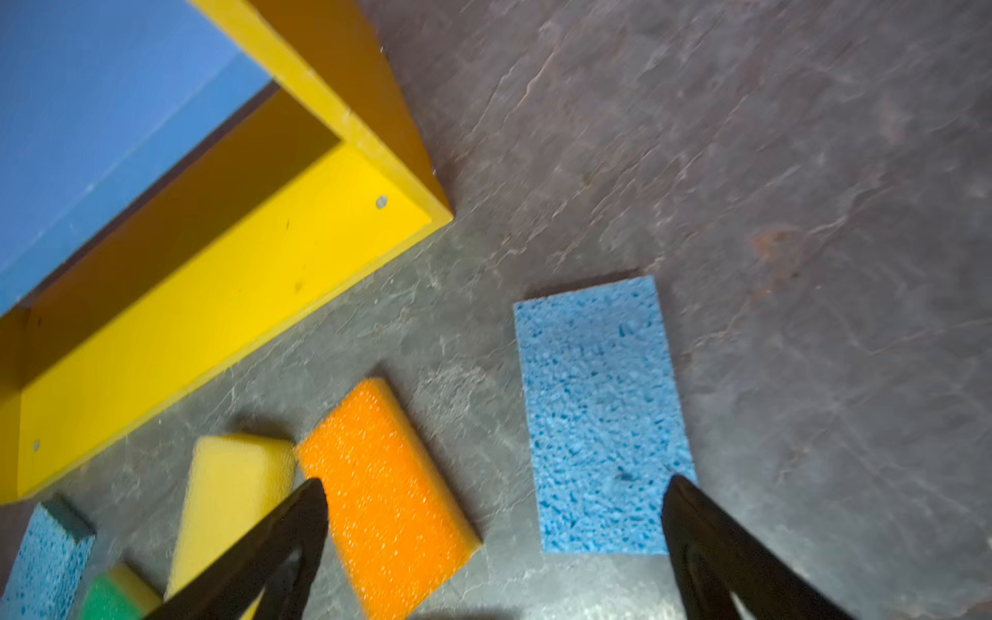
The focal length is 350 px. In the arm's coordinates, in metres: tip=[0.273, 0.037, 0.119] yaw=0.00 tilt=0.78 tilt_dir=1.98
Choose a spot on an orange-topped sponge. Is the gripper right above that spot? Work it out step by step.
Orange-topped sponge: pixel (404, 537)
Where the gripper would land: (558, 451)
Error right in the picture ≈ -0.087 m
Error up in the picture ≈ -0.047 m
Picture right, in the arm's axes = (cos(yaw), sin(yaw)) = (cos(0.00), sin(0.00)) = (1.000, 0.000)
Picture up, in the arm's axes = (-sin(yaw), cos(yaw)) = (0.000, 1.000)
Move = error right × picture right + error up × picture up = -0.087 × (1.000, 0.000) + (-0.047) × (0.000, 1.000) = (-0.087, -0.047) m
Target = tip + move = (0.273, 0.037) + (-0.087, -0.047) = (0.186, -0.010) m
Length of the move = √((-0.087)² + (-0.047)²) = 0.099 m
Lined up (within 0.02 m)? 0.099 ≥ 0.02, so no
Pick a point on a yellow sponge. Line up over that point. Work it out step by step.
Yellow sponge: pixel (243, 466)
Where the gripper would land: (558, 451)
Error right in the picture ≈ -0.210 m
Error up in the picture ≈ -0.020 m
Picture right, in the arm's axes = (cos(yaw), sin(yaw)) = (cos(0.00), sin(0.00)) = (1.000, 0.000)
Picture up, in the arm's axes = (-sin(yaw), cos(yaw)) = (0.000, 1.000)
Move = error right × picture right + error up × picture up = -0.210 × (1.000, 0.000) + (-0.020) × (0.000, 1.000) = (-0.210, -0.020) m
Target = tip + move = (0.273, 0.037) + (-0.210, -0.020) = (0.063, 0.017) m
Length of the move = √((-0.210)² + (-0.020)²) = 0.211 m
Already lined up (within 0.02 m)? 0.211 ≥ 0.02, so no
